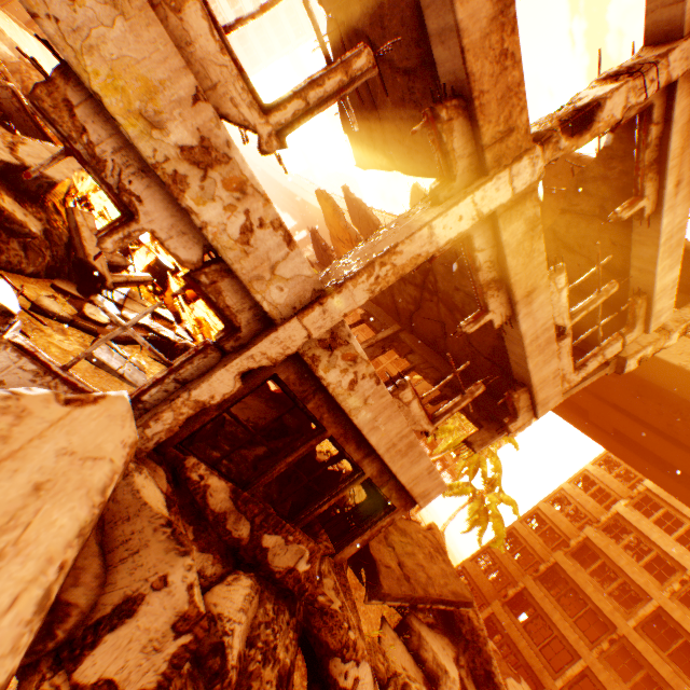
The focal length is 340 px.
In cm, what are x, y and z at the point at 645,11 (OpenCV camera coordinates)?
(376, -417, 432)

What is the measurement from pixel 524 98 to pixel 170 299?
8479 millimetres

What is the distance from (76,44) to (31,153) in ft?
18.0

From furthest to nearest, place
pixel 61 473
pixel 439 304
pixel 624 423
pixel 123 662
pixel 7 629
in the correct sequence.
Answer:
pixel 624 423
pixel 439 304
pixel 123 662
pixel 61 473
pixel 7 629

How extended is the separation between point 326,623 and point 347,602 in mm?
1850

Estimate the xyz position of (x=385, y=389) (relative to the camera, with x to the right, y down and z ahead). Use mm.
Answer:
(584, 646, 4984)

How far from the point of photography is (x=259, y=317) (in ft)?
12.6

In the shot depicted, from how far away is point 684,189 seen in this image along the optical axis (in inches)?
218

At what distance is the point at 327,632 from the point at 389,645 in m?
4.42

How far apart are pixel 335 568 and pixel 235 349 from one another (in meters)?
5.44

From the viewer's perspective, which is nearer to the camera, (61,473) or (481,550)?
(61,473)

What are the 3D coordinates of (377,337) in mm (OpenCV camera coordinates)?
(1095, -233, 11484)

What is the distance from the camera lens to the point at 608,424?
72.9 ft

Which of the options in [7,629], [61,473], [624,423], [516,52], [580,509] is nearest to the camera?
[7,629]

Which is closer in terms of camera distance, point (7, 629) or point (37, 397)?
point (7, 629)

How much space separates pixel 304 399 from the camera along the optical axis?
15.3ft

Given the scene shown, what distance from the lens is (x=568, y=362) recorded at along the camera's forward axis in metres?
6.76

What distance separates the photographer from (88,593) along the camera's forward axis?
2676mm

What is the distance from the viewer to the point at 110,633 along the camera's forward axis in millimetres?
2604

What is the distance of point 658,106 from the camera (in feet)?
15.4

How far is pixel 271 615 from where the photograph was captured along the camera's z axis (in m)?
4.09

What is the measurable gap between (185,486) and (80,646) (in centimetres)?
186

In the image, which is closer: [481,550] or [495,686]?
[495,686]
